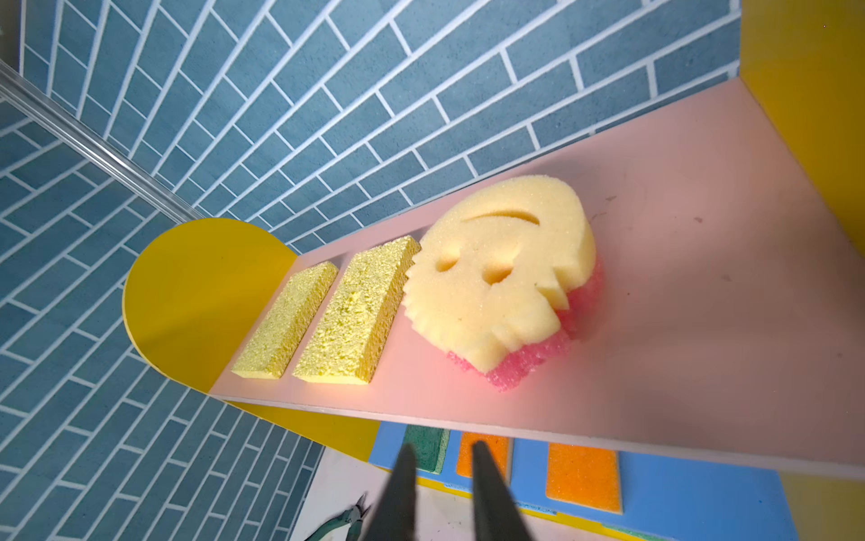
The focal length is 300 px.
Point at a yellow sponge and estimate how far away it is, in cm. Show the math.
Position in the image: (343, 348)
Edge pixels: (328, 382), (404, 237)
Size in pixels = √((404 − 328)² + (382 − 237)²) = 164 px
Actual size ≈ 12.3 cm
Distance = focal length × actual size ÷ size in pixels = 300 × 12.3 ÷ 164 = 22.5 cm
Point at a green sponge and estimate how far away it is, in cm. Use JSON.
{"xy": [428, 440], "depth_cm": 44.5}
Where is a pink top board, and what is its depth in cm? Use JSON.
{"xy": [719, 365], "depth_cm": 10.9}
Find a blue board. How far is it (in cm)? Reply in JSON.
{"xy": [686, 500], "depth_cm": 28.0}
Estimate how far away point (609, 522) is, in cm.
30.1
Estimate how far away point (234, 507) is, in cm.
66.5
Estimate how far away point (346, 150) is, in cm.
46.8
